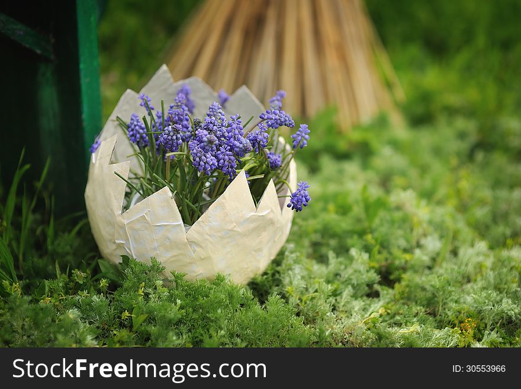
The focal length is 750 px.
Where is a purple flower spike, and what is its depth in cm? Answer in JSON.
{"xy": [277, 118], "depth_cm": 82.8}
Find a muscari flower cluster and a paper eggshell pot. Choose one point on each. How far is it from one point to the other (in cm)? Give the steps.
Muscari flower cluster: at (217, 136), depth ≈ 79.4 cm
Paper eggshell pot: at (159, 214), depth ≈ 78.2 cm
Difference in the image plane ≈ 10.1 cm
Depth difference = 79.4 − 78.2 = 1.2 cm
Straight-line distance = √(difference in the image plane² + depth difference²) = √(10.1² + 1.2²) = 10.2 cm
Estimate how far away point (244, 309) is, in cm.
79.6
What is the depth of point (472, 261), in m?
0.96
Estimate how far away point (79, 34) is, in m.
0.92
